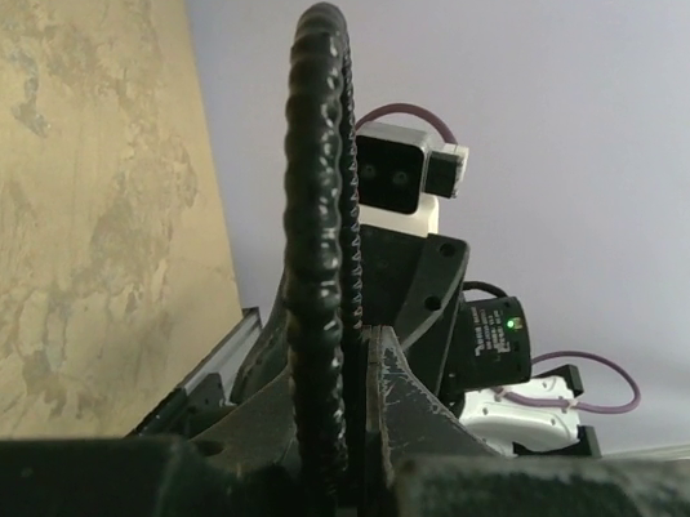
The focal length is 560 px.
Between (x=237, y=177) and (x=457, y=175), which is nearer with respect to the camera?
(x=457, y=175)

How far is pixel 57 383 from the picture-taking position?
1.242 feet

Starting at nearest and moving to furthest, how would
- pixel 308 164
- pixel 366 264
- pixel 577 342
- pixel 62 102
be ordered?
pixel 308 164 → pixel 366 264 → pixel 62 102 → pixel 577 342

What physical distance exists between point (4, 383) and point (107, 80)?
0.913 ft

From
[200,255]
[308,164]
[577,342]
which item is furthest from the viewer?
[577,342]

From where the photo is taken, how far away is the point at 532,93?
2.304 ft

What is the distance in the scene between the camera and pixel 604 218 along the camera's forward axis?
72.3cm

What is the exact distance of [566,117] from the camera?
703 millimetres

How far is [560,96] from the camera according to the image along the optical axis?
69.8 cm

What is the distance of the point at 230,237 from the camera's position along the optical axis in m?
0.787

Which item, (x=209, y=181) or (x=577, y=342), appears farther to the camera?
(x=577, y=342)

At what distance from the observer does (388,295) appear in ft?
0.878

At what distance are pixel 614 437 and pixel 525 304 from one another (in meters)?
0.242

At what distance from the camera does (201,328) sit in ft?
2.062

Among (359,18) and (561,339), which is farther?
(561,339)

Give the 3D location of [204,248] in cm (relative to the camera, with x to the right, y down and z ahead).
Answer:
(-16.4, -1.3, 66.4)

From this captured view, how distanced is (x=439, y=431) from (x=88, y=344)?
39.4 centimetres

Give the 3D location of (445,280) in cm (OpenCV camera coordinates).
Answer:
(4.7, 1.0, 25.4)

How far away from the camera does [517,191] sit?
73.0 cm

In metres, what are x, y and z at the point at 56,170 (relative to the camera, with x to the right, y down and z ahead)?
(-0.205, -0.063, 0.406)

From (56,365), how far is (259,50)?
19.73 inches

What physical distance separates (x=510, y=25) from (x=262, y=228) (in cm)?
42.6
